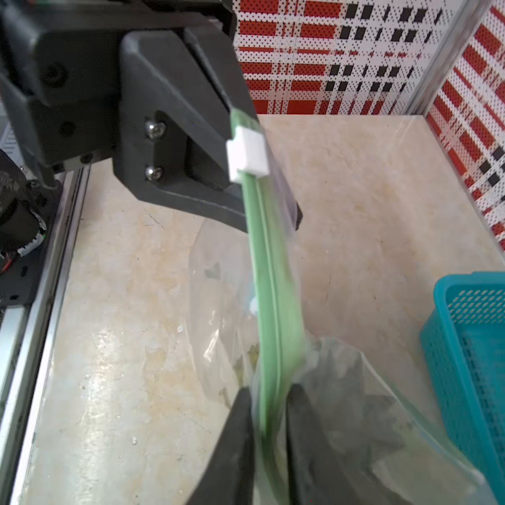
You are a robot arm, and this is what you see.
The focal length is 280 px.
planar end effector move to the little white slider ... Left by 0.8 centimeters; up by 7.3 centimeters
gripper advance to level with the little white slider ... 3.1 centimeters
